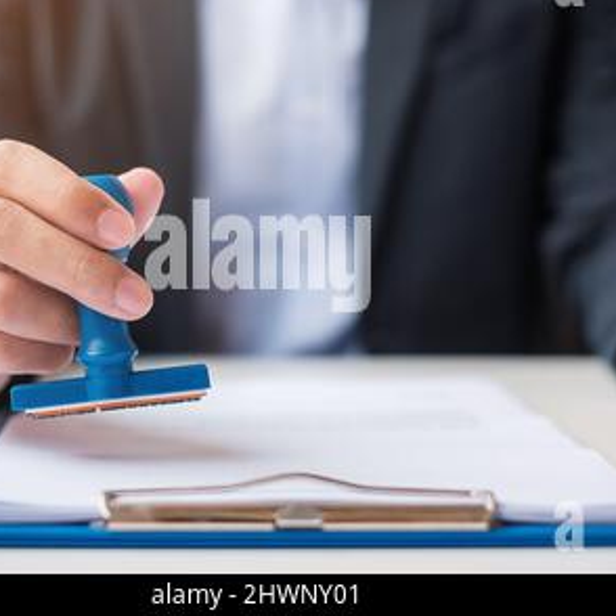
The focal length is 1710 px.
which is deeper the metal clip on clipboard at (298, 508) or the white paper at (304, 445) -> The white paper, I'd say.
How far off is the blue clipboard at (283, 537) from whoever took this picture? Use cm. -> Somewhere near 49.0 cm.
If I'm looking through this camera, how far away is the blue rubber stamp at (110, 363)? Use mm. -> 544 mm, roughly.
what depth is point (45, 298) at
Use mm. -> It's 591 mm away.
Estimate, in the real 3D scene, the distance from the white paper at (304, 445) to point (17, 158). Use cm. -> roughly 13.8 cm
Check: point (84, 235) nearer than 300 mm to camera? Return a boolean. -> False
